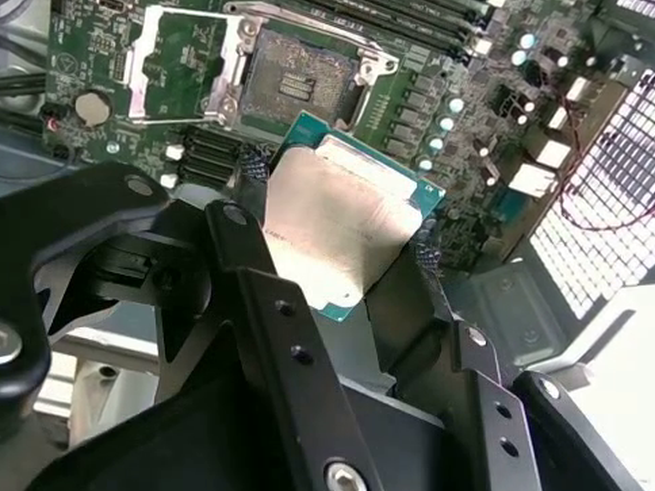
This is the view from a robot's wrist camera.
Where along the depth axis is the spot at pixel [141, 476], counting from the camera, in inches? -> 2.2 in
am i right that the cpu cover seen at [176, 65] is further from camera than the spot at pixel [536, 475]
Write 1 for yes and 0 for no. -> 1
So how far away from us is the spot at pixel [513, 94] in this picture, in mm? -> 325 mm
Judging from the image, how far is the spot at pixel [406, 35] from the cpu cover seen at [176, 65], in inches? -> 5.2 in
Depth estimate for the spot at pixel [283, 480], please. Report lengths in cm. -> 6.0 cm
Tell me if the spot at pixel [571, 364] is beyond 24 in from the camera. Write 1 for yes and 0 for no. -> 0
